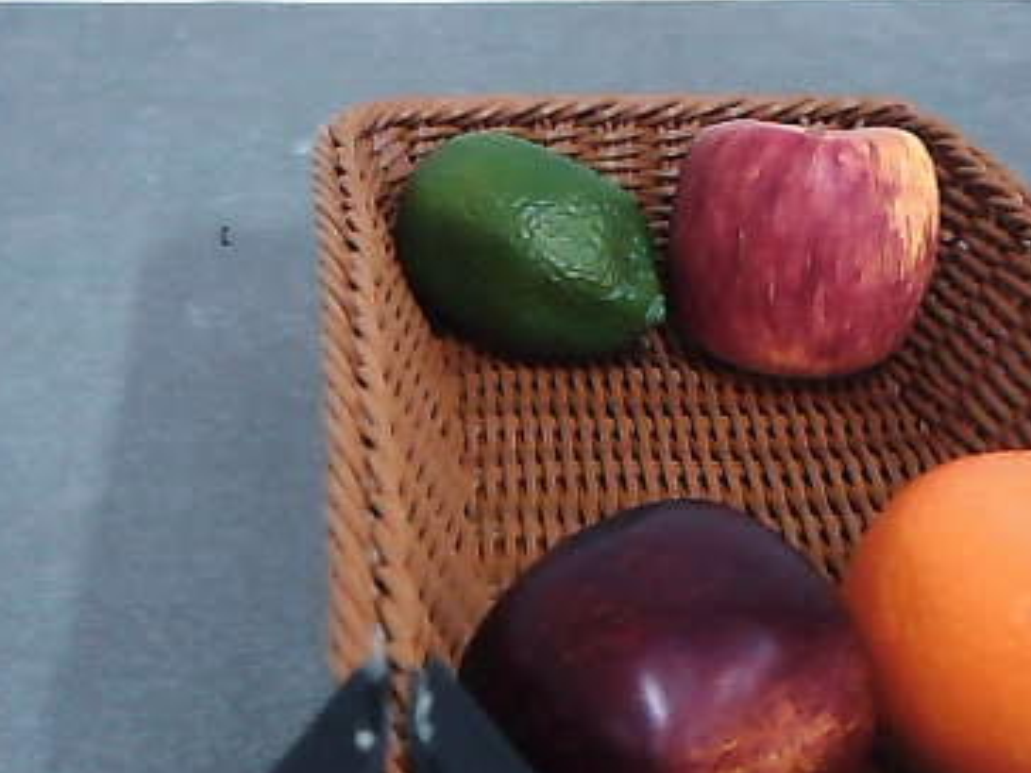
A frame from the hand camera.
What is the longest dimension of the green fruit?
3.2 inches.
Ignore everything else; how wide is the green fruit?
2.3 inches.
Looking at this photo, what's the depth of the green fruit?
13.7 inches.
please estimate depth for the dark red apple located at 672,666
7.8 inches.
